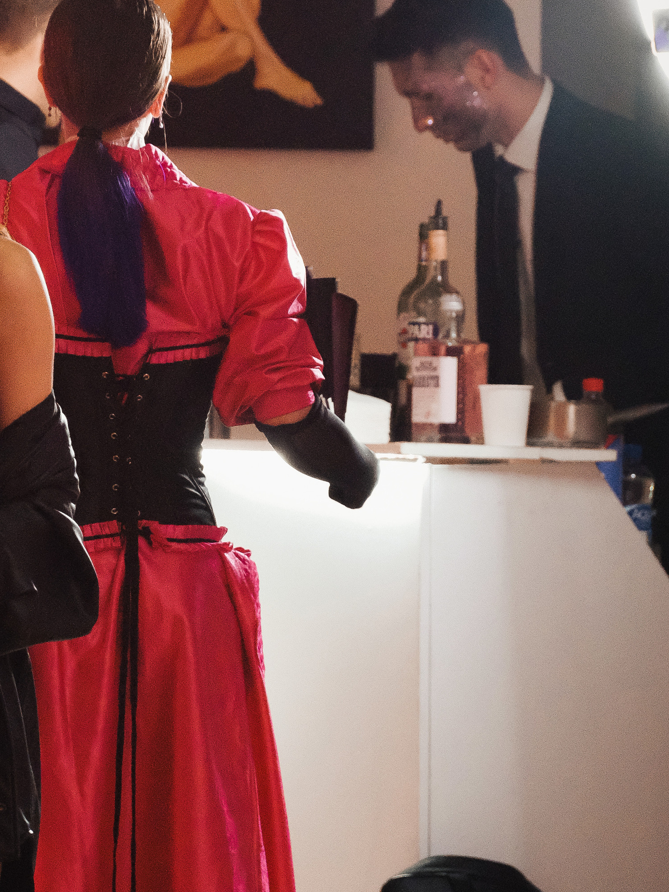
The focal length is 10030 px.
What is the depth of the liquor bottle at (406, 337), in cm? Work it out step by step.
Opposite edges: (418, 228), (410, 433)
True span: about 30.9 cm
Span in pixels = sqrt((418 - 410)^2 + (433 - 228)^2) = 205 px
Distance from the camera = focal length * true span / span in pixels = 10030 * 30.9 / 205 = 1511.8 cm
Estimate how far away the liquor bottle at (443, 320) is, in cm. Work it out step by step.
Opposite edges: (439, 201), (448, 442)
True span: about 36.3 cm
Span in pixels = sqrt((448 - 439)^2 + (442 - 201)^2) = 241 px
Distance from the camera = focal length * true span / span in pixels = 10030 * 36.3 / 241 = 1510.7 cm
